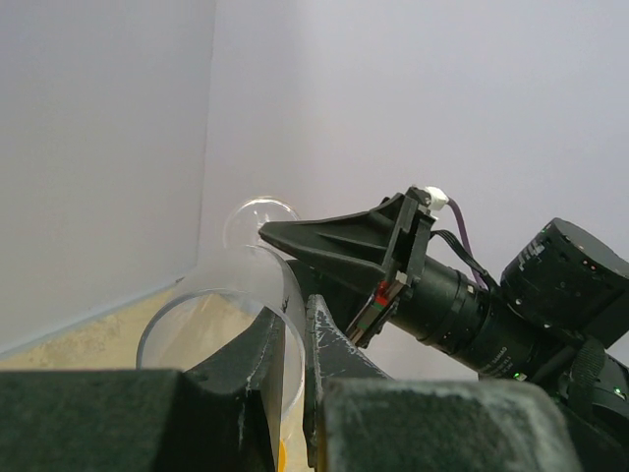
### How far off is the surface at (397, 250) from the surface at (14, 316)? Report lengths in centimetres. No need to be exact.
72 cm

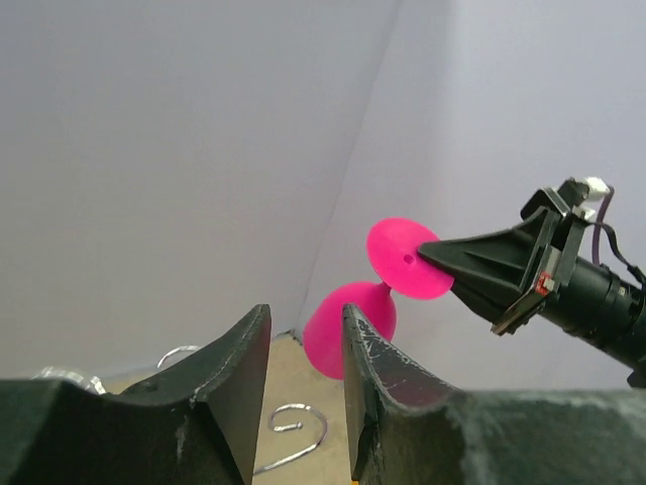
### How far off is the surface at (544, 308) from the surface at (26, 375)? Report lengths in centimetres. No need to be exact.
77 cm

